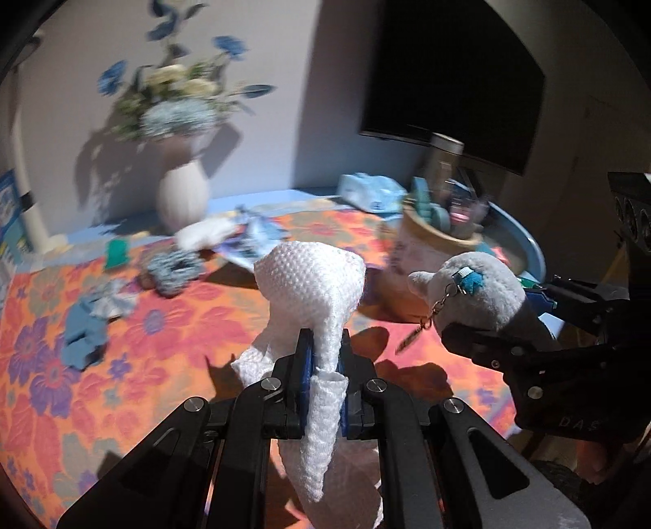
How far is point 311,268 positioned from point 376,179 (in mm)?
417

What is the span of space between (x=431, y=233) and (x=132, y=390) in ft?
1.076

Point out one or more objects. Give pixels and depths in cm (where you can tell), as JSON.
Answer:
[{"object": "plaid bow", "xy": [110, 301], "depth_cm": 21.7}, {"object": "blue-white scrunchie", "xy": [175, 269], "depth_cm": 27.3}, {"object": "blue cloth", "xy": [84, 338]}, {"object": "white textured cloth", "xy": [313, 285], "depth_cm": 11.2}, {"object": "flowered tablecloth", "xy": [163, 326], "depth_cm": 23.2}]

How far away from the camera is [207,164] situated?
1.427ft

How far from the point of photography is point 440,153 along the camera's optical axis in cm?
46.5

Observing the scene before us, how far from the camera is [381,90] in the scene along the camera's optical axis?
1.256ft

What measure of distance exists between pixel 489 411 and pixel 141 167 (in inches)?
26.25

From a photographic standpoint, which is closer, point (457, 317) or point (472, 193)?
point (457, 317)

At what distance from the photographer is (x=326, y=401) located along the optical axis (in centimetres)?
6.9

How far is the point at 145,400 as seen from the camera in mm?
165

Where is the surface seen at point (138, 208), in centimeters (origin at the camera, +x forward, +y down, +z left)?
(41.1, -13.3, 38.9)

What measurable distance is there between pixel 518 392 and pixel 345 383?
0.244ft

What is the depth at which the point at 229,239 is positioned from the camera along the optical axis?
0.915 ft

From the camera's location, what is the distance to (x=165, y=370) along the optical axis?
194mm

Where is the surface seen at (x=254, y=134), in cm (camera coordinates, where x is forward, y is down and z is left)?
(44.0, -27.8, 14.0)

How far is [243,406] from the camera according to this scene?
0.216 ft

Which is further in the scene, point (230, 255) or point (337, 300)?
point (230, 255)

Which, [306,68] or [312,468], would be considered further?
[306,68]
